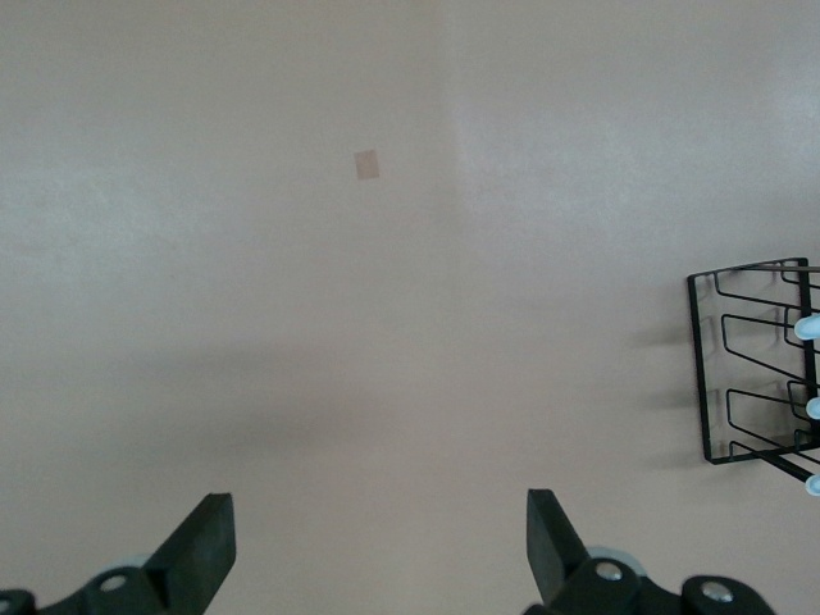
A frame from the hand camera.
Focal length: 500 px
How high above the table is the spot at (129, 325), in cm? 0
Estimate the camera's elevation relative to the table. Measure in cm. 56
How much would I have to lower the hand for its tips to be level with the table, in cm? 40
